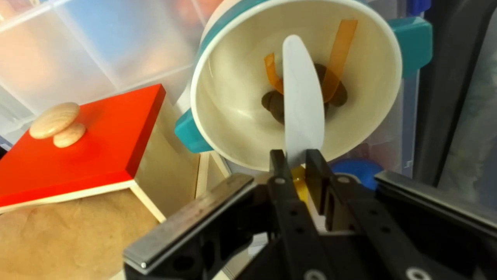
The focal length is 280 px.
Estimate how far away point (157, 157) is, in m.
0.191
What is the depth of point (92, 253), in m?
0.166
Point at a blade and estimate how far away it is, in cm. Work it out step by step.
Pixel: (304, 110)
Edges: (283, 102), (323, 100)
Apparent span = √((323 - 283)² + (102 - 100)²) = 40 px
Physical span ≈ 2.4 cm
Distance = focal length · physical span / apparent span = 280 · 2.4 / 40 = 16.8 cm
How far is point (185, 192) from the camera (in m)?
0.223
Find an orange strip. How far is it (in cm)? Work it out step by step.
Pixel: (344, 37)
Edges: (324, 102), (349, 20)
Apparent span = √((349 - 324)² + (102 - 20)²) = 86 px
Physical span ≈ 5.7 cm
Distance = focal length · physical span / apparent span = 280 · 5.7 / 86 = 18.6 cm
